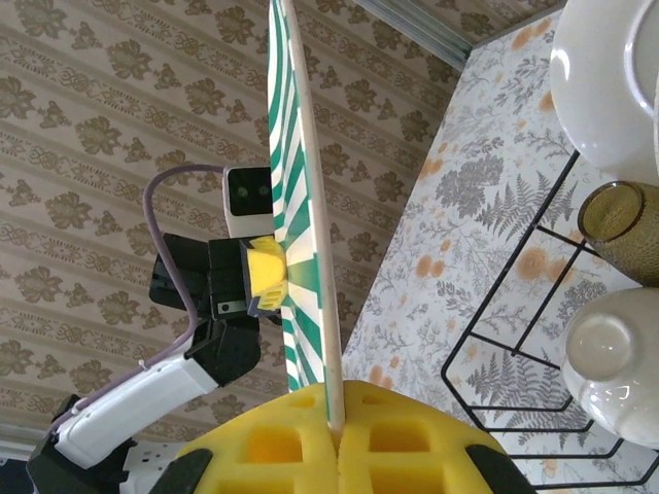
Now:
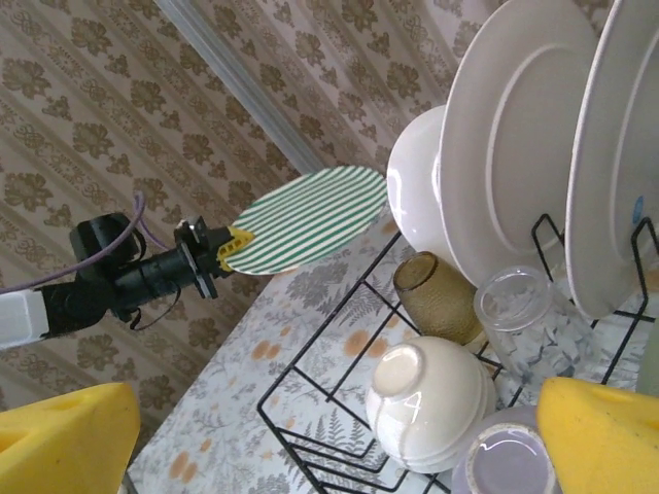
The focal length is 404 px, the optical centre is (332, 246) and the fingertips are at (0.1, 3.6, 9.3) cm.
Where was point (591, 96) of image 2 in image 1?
out of view
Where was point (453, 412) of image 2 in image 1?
out of view
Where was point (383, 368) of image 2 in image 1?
[581, 341]
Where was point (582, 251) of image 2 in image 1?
out of view
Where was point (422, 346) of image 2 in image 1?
[634, 317]
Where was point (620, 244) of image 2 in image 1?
out of view
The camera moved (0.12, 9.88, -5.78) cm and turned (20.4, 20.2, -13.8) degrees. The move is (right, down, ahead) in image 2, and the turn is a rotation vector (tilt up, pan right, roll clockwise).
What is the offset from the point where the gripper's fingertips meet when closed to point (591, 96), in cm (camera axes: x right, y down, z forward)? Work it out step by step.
Same point in image 1: out of view, so can't triangulate
Depth by eye ≈ 19.4 cm
Right of the camera ≈ 12.6 cm
Down from the camera ≈ -7.4 cm
Offset = (right, down, depth) − fingertips = (12.6, -7.4, 19.4) − (0.1, 3.6, 9.3) = (12.5, -11.0, 10.1) cm
If I closed now, would that point be between the fingertips? no
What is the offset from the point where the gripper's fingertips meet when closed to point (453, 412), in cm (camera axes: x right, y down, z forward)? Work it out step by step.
Same point in image 1: out of view, so can't triangulate
Depth by eye ≈ 29.9 cm
Right of the camera ≈ 9.1 cm
Down from the camera ≈ 12.4 cm
Offset = (right, down, depth) − fingertips = (9.1, 12.4, 29.9) − (0.1, 3.6, 9.3) = (9.0, 8.8, 20.6) cm
If I closed now, would that point be between the fingertips? no
